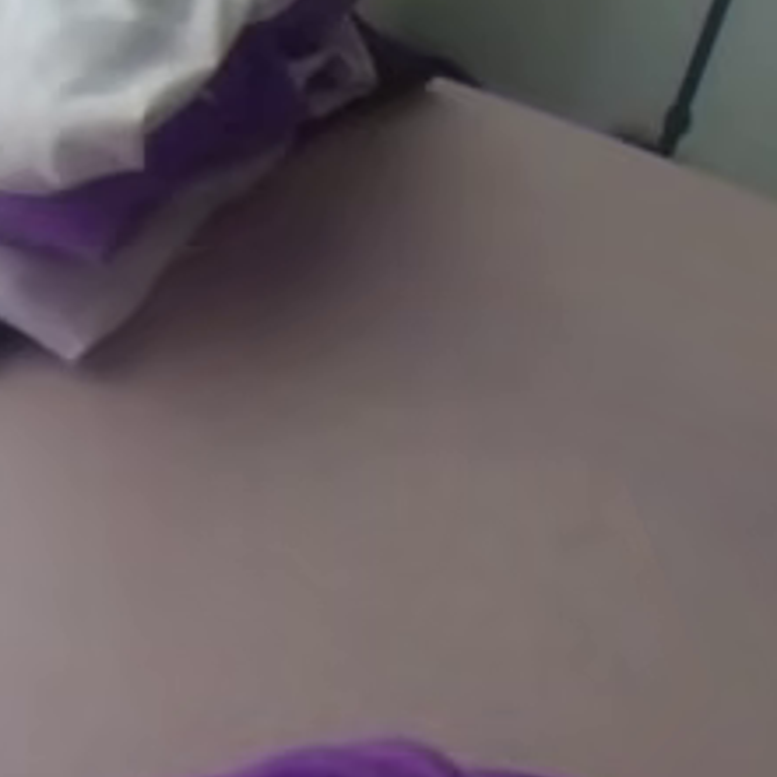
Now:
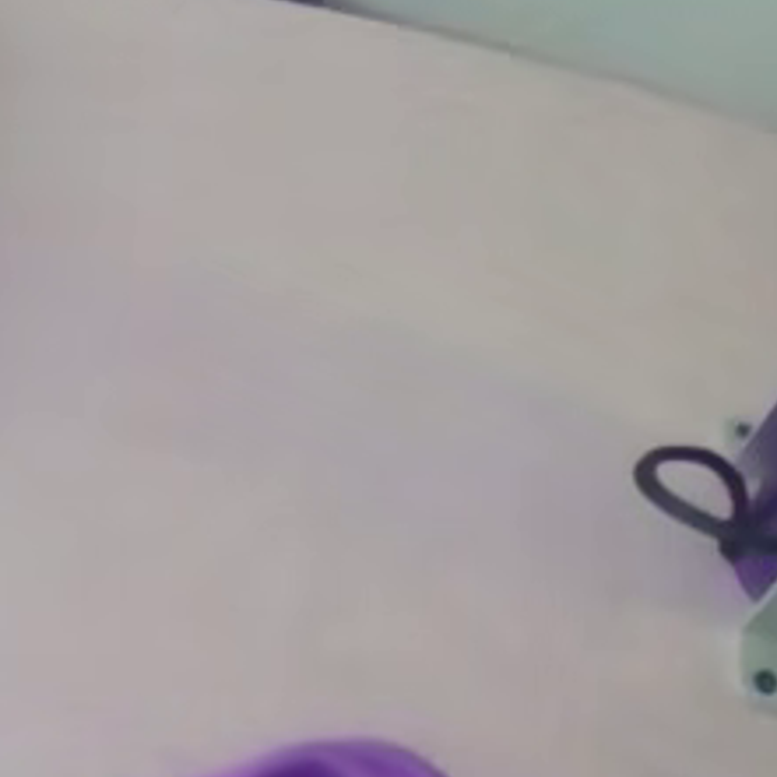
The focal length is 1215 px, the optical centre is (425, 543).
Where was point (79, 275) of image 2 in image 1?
[568, 349]
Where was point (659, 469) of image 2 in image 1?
out of view
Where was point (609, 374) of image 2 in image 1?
out of view
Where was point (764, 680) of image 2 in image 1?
out of view
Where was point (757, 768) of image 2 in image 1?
out of view
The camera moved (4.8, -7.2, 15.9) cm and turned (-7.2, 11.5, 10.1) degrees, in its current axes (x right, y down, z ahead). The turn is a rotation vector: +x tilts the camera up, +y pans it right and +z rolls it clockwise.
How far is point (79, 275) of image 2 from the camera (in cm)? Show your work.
Match in image 1: (568, 349)
Lens distortion: too large to triangulate
Depth by eye ≈ 38.6 cm
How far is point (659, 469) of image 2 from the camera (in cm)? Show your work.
Match in image 1: out of view, so can't triangulate
Depth by eye ≈ 39.9 cm
